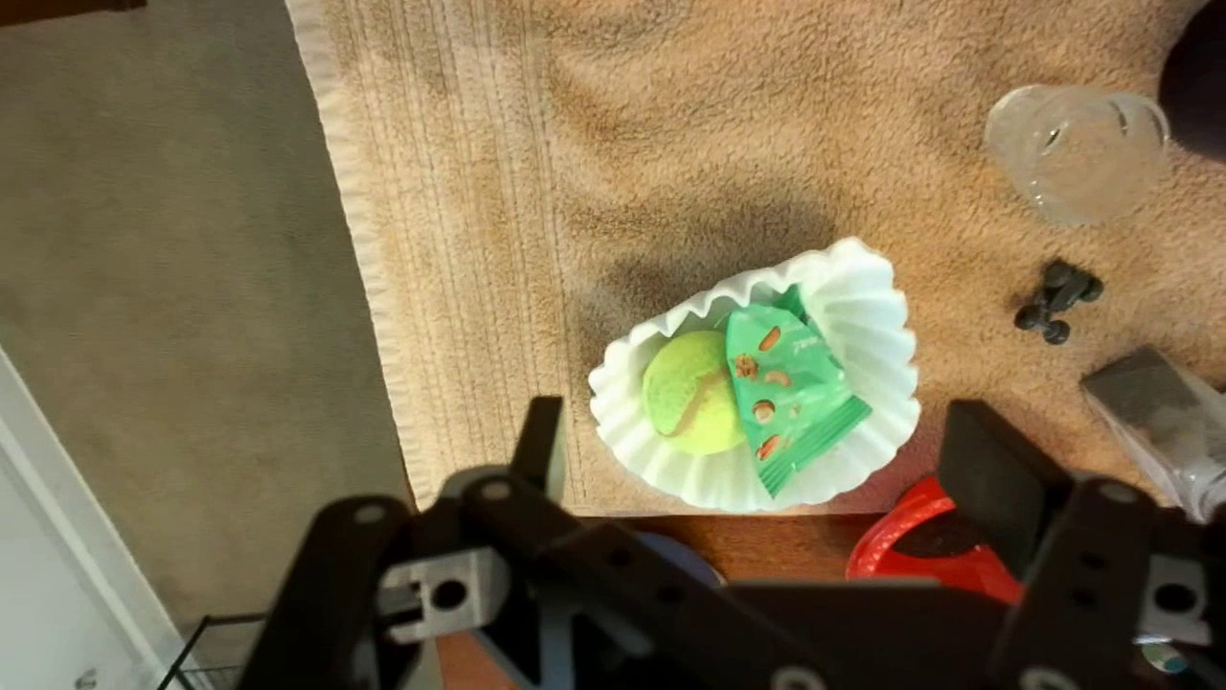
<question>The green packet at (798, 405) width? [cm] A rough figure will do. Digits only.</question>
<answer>5</answer>
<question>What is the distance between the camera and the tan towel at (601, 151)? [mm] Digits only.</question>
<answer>335</answer>
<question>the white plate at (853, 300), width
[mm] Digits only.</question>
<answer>161</answer>
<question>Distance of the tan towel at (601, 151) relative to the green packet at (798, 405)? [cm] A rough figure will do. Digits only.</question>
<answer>15</answer>
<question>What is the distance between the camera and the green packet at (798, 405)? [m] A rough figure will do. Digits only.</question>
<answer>0.33</answer>
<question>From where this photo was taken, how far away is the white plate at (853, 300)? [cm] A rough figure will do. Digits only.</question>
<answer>32</answer>
